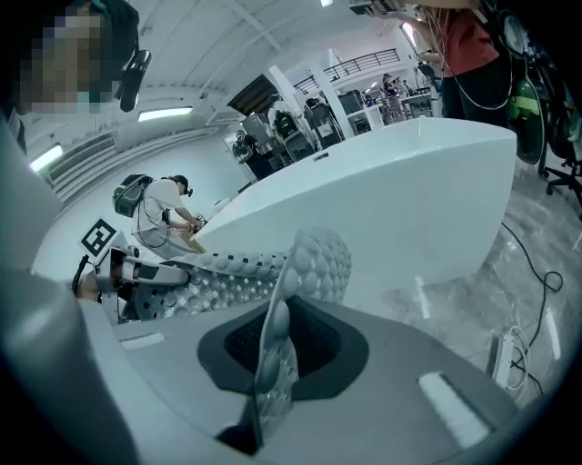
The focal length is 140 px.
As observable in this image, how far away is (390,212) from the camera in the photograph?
0.267 meters

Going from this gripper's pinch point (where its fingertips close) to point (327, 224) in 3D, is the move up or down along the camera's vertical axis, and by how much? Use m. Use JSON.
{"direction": "up", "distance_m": 0.069}

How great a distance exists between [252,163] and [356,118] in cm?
249.5

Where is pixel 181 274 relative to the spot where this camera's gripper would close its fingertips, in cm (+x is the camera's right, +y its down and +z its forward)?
(-16.1, 1.6, 7.1)

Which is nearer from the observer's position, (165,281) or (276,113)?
(165,281)

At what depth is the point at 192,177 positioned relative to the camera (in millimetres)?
3053

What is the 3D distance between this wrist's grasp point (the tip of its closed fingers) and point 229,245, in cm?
53.4

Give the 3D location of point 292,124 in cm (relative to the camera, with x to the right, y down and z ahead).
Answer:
(3.9, -142.7, 158.4)

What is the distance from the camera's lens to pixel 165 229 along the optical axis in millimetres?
937

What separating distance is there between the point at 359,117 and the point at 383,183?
332.6 centimetres

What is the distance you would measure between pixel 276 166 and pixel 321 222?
3.278m

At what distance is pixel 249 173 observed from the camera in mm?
4664

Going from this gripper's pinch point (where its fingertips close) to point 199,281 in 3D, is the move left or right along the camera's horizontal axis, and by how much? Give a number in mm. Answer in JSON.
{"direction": "left", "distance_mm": 141}

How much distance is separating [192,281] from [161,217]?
1.196m

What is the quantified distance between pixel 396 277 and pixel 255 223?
478 millimetres

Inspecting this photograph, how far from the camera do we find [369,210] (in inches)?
11.19

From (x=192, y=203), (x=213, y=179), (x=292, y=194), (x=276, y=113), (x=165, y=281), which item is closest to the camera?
(x=165, y=281)

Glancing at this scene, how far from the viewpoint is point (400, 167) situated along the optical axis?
22.2 cm

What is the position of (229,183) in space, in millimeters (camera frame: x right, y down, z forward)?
(-1913, -1505, 4082)

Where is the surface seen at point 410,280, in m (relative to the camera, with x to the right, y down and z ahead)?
(0.378, 0.154, 0.335)

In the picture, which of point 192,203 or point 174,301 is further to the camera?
point 192,203

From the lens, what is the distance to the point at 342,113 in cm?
223.4

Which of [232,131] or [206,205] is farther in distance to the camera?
[232,131]

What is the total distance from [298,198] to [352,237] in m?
0.169

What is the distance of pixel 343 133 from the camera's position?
8.103 ft

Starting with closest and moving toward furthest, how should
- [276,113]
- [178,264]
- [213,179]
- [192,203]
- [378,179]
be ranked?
[178,264]
[378,179]
[276,113]
[192,203]
[213,179]

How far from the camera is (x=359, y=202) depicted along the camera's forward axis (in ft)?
0.941
